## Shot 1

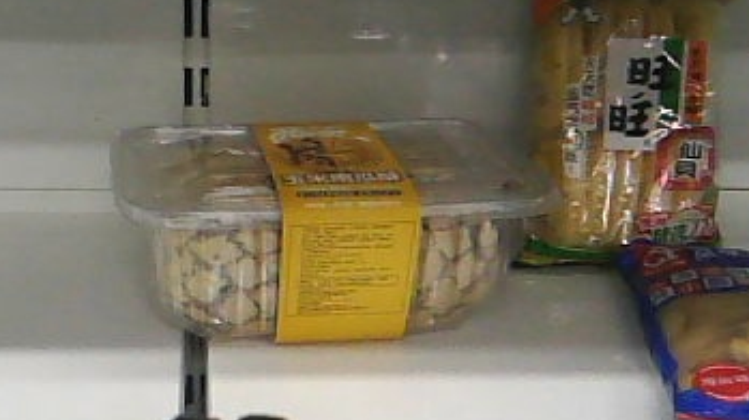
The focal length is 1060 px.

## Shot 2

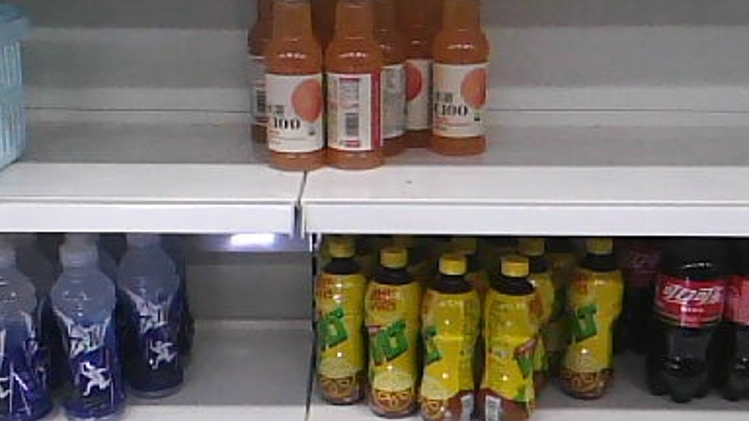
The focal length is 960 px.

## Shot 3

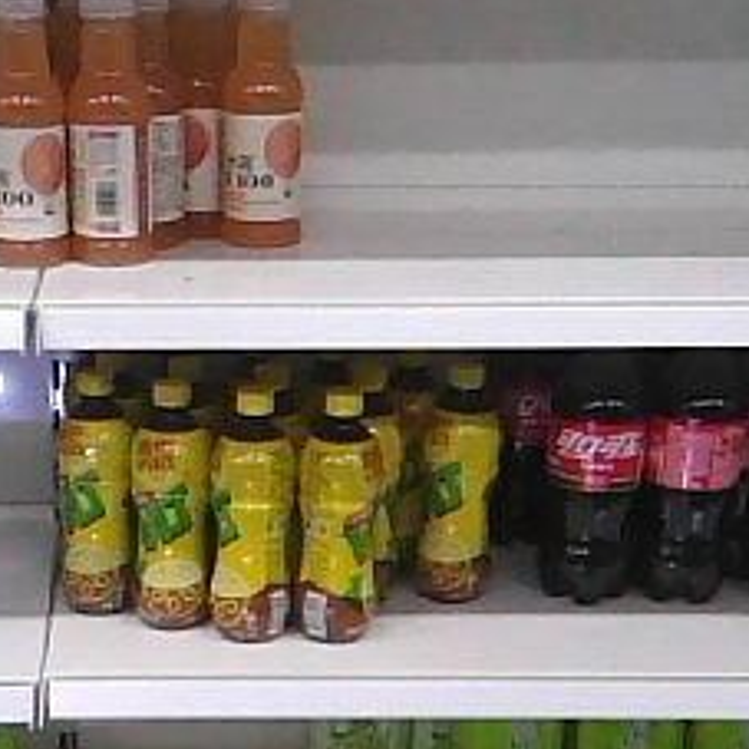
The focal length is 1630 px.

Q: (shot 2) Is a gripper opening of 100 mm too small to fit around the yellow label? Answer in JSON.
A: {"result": false}
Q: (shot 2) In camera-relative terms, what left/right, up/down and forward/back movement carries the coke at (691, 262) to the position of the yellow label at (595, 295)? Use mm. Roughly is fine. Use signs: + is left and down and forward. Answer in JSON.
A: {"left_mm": 109, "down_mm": 38, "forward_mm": 7}
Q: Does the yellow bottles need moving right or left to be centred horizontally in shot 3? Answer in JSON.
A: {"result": "right"}
